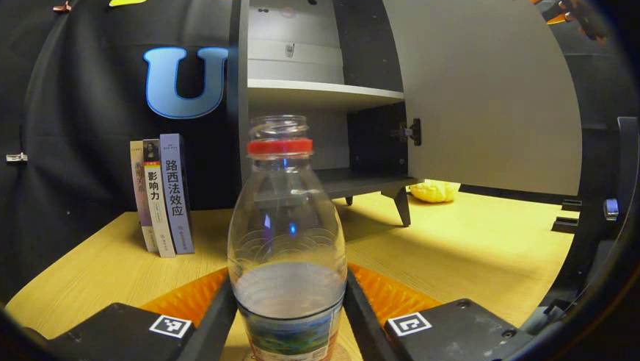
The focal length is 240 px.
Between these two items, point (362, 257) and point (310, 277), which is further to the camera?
point (362, 257)

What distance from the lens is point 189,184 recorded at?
64.2 cm

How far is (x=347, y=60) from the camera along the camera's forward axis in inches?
23.95

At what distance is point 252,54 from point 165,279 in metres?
0.614

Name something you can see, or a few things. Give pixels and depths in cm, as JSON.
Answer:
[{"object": "bottle", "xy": [287, 256], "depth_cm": 10.1}]

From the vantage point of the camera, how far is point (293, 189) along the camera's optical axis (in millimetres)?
105

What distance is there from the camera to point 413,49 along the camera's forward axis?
37.7 cm

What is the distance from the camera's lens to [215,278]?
12.1cm

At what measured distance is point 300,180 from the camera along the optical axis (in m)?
0.108

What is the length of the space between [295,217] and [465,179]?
1.168 feet

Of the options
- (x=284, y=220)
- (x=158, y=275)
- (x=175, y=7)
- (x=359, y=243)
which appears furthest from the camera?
(x=175, y=7)

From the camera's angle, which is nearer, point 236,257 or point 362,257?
point 236,257

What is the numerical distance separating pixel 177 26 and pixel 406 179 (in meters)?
0.895

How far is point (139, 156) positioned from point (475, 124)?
0.556 metres

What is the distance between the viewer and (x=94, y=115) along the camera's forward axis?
444 millimetres

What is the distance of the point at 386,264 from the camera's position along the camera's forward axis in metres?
0.355

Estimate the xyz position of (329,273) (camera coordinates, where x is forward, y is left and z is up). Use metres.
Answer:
(0.108, -0.006, -0.053)

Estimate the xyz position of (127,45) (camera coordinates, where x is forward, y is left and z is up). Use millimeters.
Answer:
(453, 630, 495)
